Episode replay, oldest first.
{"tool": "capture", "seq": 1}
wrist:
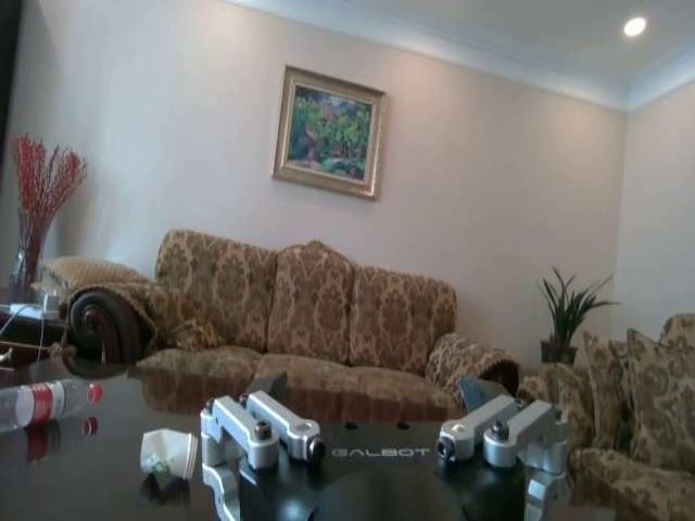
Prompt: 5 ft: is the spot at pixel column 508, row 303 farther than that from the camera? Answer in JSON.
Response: {"value": true}

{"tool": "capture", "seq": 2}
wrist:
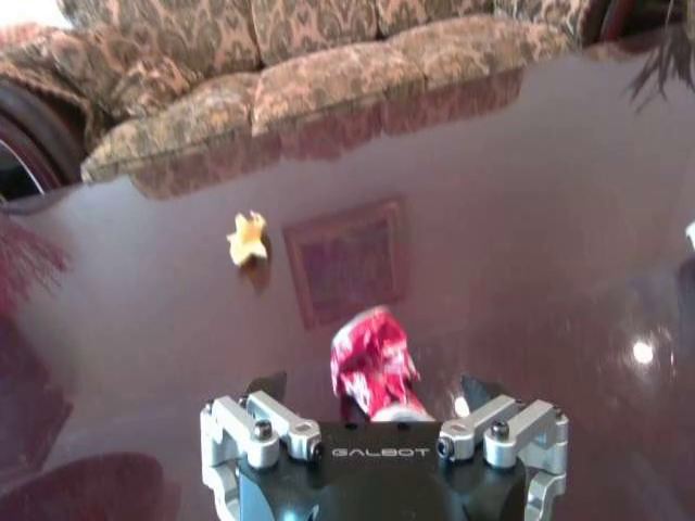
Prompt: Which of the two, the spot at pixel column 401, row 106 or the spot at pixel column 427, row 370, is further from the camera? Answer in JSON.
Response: {"value": "spot at pixel column 401, row 106"}

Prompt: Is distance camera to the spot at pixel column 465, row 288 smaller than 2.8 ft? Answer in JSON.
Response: {"value": true}

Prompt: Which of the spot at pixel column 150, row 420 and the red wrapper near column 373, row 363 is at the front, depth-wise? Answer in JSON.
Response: {"value": "red wrapper near column 373, row 363"}

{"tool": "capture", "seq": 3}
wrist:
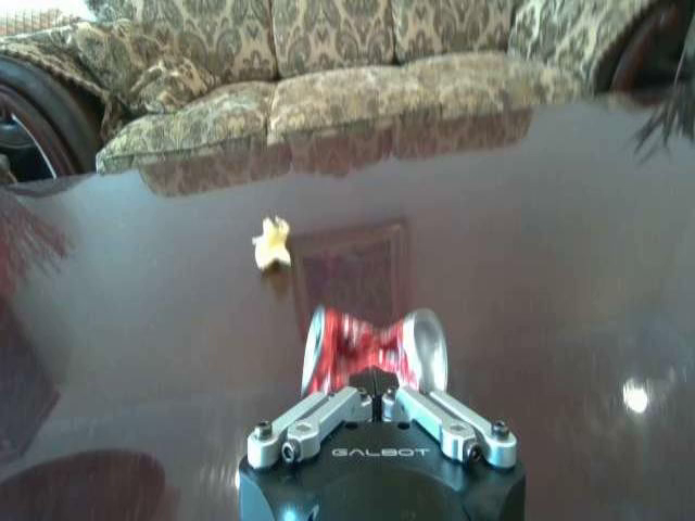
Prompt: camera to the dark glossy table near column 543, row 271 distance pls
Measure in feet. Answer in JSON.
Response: {"value_ft": 1.3}

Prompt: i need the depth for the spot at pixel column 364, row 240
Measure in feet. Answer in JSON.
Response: {"value_ft": 1.6}

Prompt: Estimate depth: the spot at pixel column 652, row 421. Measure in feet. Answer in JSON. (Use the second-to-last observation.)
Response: {"value_ft": 0.8}

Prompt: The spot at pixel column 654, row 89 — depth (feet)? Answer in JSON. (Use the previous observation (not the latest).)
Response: {"value_ft": 2.0}

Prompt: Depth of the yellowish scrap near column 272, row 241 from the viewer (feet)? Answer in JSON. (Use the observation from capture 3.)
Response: {"value_ft": 1.4}

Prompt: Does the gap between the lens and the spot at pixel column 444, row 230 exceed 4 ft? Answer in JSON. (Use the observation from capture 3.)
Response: {"value": false}

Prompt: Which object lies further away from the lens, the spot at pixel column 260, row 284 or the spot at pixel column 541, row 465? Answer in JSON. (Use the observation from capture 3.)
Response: {"value": "spot at pixel column 260, row 284"}

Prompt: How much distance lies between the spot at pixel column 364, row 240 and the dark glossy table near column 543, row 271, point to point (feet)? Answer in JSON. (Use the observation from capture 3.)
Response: {"value_ft": 0.7}

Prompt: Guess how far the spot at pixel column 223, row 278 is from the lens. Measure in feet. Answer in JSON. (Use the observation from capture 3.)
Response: {"value_ft": 1.5}

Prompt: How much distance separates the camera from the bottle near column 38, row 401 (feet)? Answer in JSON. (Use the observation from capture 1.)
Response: {"value_ft": 2.5}

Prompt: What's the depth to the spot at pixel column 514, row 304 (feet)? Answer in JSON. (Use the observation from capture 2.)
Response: {"value_ft": 1.1}

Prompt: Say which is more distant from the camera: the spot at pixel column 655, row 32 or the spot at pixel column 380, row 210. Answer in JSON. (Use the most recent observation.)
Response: {"value": "spot at pixel column 655, row 32"}

